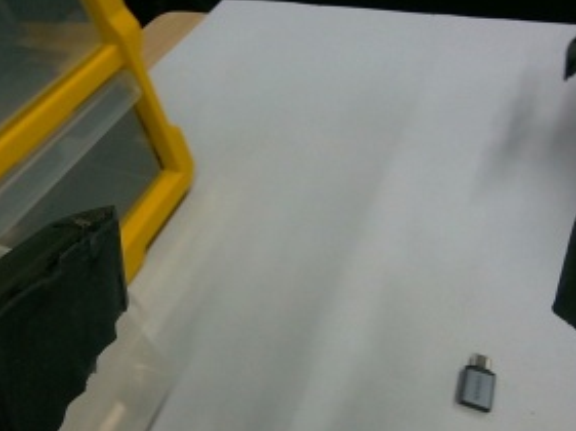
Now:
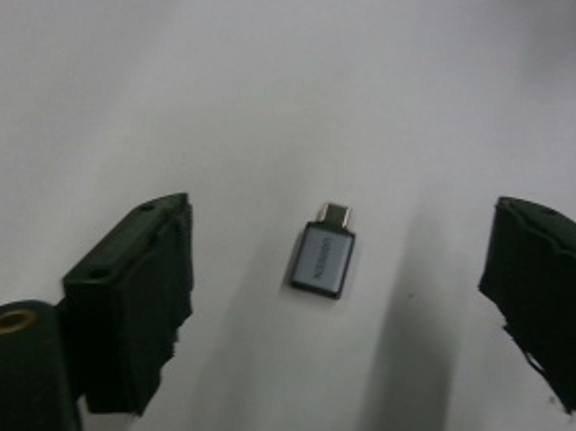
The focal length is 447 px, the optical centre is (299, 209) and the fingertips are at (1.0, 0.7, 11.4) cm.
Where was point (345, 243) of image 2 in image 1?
[489, 379]
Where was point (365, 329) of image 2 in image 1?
out of view
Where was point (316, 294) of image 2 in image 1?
[475, 409]
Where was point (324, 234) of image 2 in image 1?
[476, 373]
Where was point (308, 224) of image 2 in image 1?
[466, 367]
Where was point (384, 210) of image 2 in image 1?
[510, 358]
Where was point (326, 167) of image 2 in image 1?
[470, 330]
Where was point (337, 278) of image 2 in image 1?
[487, 399]
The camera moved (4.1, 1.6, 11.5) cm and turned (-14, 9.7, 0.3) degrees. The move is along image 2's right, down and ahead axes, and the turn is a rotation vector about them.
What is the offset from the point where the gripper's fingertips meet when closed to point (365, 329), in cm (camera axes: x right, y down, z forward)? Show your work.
Same point in image 1: out of view, so can't triangulate
Depth ≈ 11.9 cm
Right of the camera = (x - centre x) · depth / focal length = (365 - 299) · 11.9 / 447 = 1.8 cm
Down from the camera = (y - centre y) · depth / focal length = (329 - 209) · 11.9 / 447 = 3.2 cm
From the fingertips = (right, down, depth) - fingertips = (1.8, 3.2, 11.9) - (1.0, 0.7, 11.4) = (0.8, 2.5, 0.5) cm
Between the fingers? no
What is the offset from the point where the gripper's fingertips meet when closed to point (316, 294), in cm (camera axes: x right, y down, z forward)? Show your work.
Same point in image 1: (475, 409)
Lens distortion: small
Corrected for the turn = (475, 409) rotated by (14, -9.7, -0.3) degrees = (384, 282)
Parallax in x = 384 - 316 = 68 px
Pixels from centre = 384 - 299 = 85 px
Depth = (focal length · move right - pixels from centre · move ahead) / parallax = (447 · 4.1 - 85 · 11.5) / 68 = (1832.7 - 977.5) / 68 = 855.2 / 68 = 12.6 cm
Right of the camera = (x - centre x) · depth / focal length = (316 - 299) · 12.6 / 447 = 0.5 cm
Down from the camera = (y - centre y) · depth / focal length = (294 - 209) · 12.6 / 447 = 2.4 cm
From the fingertips = (right, down, depth) - fingertips = (0.5, 2.4, 12.6) - (1.0, 0.7, 11.4) = (-0.5, 1.7, 1.2) cm
Between the fingers? no
